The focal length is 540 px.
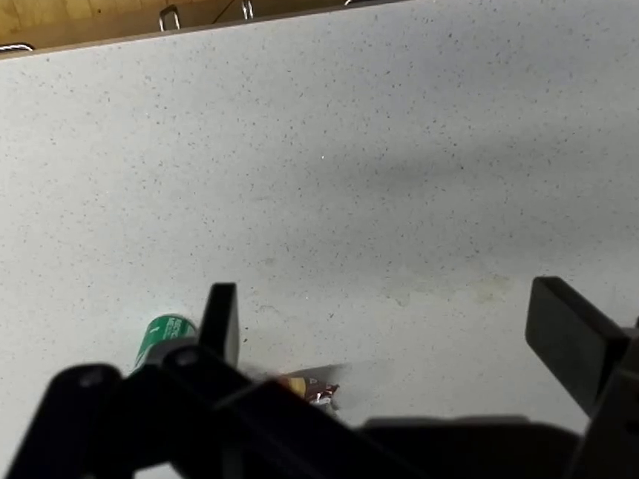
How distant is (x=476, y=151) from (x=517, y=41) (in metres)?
0.10

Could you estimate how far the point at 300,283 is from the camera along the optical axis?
578mm

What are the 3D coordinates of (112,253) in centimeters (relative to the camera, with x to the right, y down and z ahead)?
(-21.5, 1.4, 54.8)

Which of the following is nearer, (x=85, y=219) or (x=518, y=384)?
(x=85, y=219)

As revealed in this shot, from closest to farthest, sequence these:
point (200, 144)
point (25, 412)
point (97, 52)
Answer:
point (97, 52), point (200, 144), point (25, 412)

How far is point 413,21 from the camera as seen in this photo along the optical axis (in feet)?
1.51

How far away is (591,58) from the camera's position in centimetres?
48.5

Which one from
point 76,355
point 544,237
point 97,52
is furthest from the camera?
point 76,355

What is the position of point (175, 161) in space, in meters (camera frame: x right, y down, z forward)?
(-0.137, -0.074, 0.504)

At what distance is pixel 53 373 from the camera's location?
621 mm

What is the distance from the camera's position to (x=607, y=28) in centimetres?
47.4

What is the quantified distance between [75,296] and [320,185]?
0.29 meters

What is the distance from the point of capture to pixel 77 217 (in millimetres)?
526

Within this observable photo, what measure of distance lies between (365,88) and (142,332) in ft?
1.18

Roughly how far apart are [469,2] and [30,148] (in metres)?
0.41

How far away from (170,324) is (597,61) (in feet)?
1.57

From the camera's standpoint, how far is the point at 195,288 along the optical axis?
57.4cm

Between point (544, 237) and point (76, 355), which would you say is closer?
point (544, 237)

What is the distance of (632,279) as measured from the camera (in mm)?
601

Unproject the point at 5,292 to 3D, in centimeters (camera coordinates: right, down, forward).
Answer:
(-34.0, 5.8, 56.5)

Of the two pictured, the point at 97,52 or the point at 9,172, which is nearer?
the point at 97,52

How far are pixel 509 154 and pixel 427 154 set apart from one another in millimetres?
76

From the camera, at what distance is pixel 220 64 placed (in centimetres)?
46.6
